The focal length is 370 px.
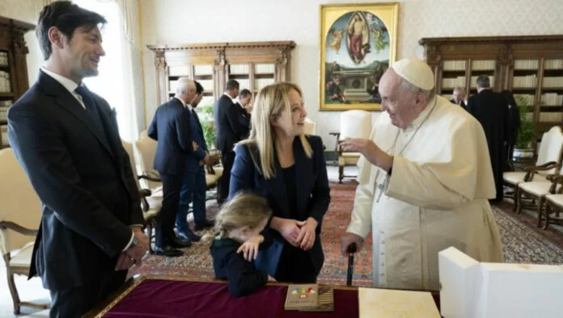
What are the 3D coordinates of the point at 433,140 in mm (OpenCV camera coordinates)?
(630, -79, 1529)

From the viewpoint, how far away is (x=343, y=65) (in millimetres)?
8727

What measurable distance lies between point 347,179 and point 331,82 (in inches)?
106

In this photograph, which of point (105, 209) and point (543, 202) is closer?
point (105, 209)

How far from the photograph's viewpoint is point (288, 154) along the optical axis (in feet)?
5.86

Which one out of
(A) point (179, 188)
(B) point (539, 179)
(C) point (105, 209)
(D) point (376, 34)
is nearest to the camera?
(C) point (105, 209)

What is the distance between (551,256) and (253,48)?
22.7ft

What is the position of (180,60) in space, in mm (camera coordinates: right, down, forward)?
(-2400, -2342, 8781)

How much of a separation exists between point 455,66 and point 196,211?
6.73 meters

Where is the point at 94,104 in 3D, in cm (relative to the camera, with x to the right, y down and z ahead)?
(-80, -23, 157)

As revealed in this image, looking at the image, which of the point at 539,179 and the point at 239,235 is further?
the point at 539,179

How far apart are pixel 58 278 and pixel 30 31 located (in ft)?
18.3

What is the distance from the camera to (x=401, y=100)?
5.01 ft

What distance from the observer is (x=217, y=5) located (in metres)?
8.84

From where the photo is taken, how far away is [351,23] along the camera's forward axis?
8.49m

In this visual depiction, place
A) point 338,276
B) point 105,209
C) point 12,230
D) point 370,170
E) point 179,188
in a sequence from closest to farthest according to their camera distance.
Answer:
point 105,209, point 370,170, point 12,230, point 338,276, point 179,188

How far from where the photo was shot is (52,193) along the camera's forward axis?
4.24 ft

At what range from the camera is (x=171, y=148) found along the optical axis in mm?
3717

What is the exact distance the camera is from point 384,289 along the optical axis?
1.27 meters

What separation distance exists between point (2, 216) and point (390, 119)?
2529mm

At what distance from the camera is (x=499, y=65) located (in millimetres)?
8016

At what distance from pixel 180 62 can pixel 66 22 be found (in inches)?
307
